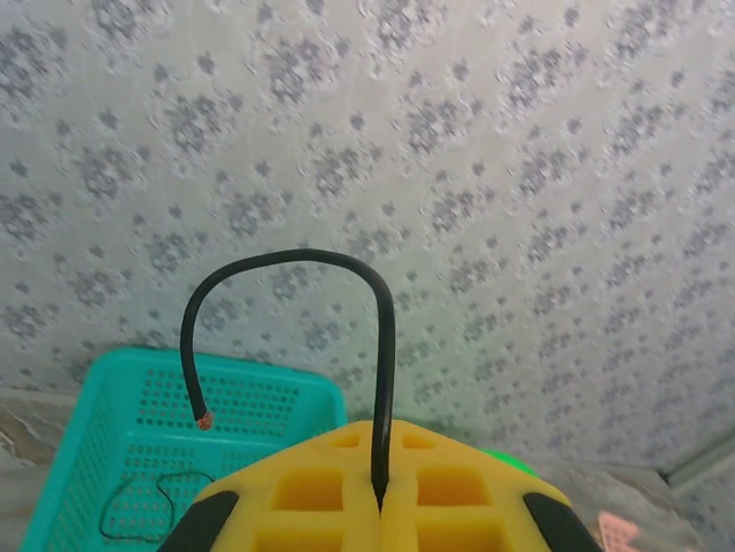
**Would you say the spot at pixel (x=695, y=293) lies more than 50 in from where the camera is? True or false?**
False.

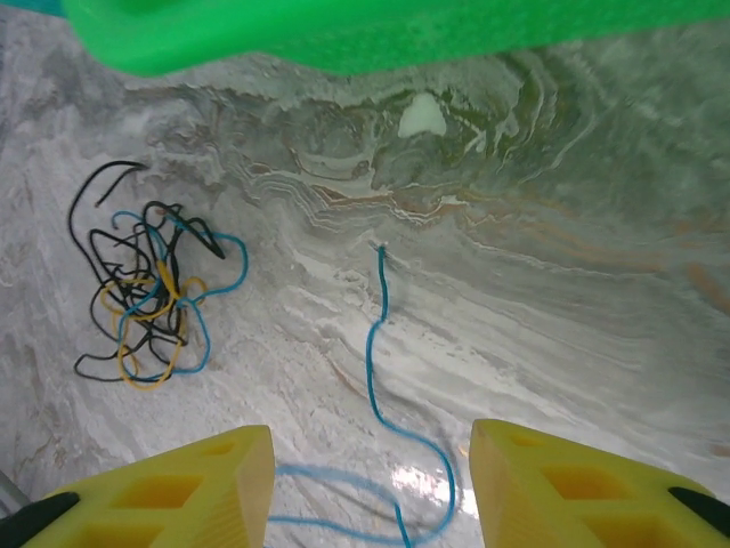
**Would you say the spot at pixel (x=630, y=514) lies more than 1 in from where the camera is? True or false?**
True.

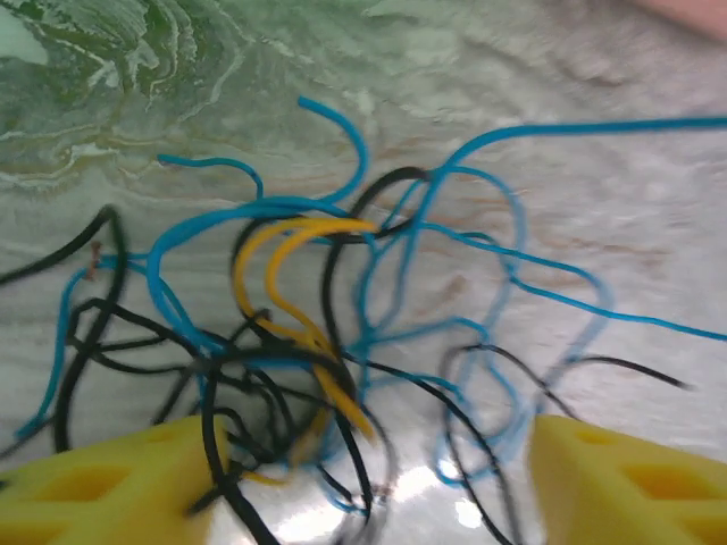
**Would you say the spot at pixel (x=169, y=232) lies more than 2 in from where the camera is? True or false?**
True.

